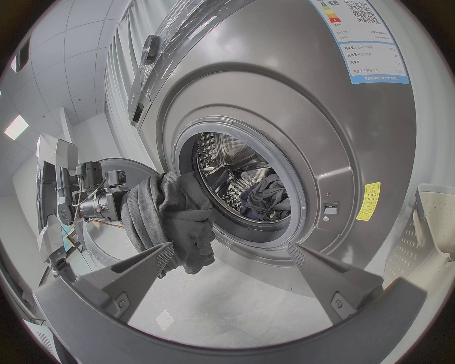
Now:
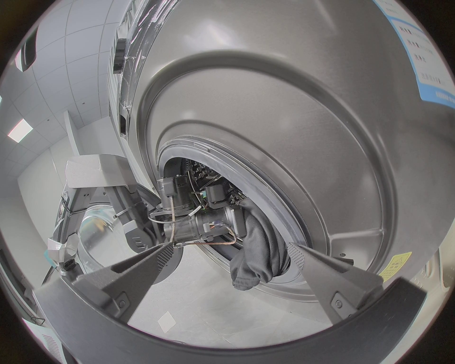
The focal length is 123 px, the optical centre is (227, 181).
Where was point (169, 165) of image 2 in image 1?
[186, 145]
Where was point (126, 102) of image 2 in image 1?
[149, 90]
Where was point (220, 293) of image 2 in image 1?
[222, 278]
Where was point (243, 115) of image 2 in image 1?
[257, 100]
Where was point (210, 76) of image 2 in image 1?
[237, 76]
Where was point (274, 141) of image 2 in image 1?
[275, 114]
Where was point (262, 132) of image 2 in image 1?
[268, 109]
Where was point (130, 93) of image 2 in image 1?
[156, 83]
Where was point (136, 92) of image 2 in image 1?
[165, 81]
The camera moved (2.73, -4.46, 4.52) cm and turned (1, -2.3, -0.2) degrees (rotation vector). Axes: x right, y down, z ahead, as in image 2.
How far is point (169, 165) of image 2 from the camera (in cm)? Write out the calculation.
In image 1: (186, 145)
Lens distortion: small
Corrected for the turn = (186, 145) rotated by (-1, 2.3, 0.2) degrees = (192, 148)
Disparity in x = 192 - 169 = 23 px
Pixels from centre = 192 - 227 = -35 px
Depth = (focal length × move right - pixels from centre × move ahead) / disparity = (123 × 2.73 - (-35) × 4.52) / 23 = (335.79 - (-158.2)) / 23 = 493.99 / 23 = 21.5 cm
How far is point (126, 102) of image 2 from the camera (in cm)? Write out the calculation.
In image 1: (149, 90)
Lens distortion: too large to triangulate
Depth by eye ≈ 16.1 cm
